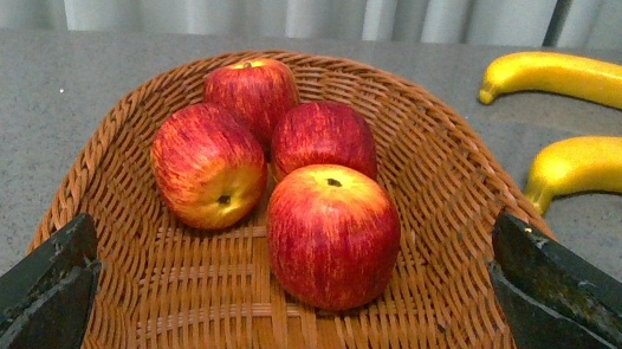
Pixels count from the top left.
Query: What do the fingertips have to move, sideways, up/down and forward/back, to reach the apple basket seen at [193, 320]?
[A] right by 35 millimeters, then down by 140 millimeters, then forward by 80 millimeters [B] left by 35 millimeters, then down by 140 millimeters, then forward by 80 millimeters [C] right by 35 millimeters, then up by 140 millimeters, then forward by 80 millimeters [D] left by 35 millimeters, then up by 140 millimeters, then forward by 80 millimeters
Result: B
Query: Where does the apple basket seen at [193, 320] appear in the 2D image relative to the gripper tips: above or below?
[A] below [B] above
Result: A
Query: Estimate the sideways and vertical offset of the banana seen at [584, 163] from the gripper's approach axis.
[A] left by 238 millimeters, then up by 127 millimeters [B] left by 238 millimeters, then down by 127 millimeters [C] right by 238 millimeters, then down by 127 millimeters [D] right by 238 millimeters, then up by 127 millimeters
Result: C
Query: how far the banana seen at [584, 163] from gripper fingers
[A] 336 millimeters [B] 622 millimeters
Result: A
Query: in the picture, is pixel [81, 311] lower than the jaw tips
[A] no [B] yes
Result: B
